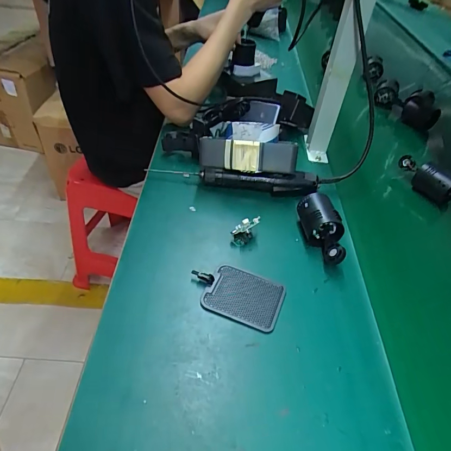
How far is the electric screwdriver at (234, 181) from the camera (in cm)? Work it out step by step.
Edge pixels: (147, 171), (316, 176)
Actual size across the line of sight ≈ 29.1 cm
Size in pixels = sqrt((316 - 147)^2 + (176 - 171)^2) = 169 px
Focal length ≈ 360 px
Distance = focal length * actual size / size in pixels = 360 * 29.1 / 169 = 62.0 cm
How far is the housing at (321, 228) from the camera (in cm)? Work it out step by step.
Edge pixels: (311, 193), (335, 265)
Actual size across the line of sight ≈ 11.3 cm
Size in pixels = sqrt((335 - 311)^2 + (265 - 193)^2) = 76 px
Distance = focal length * actual size / size in pixels = 360 * 11.3 / 76 = 53.5 cm
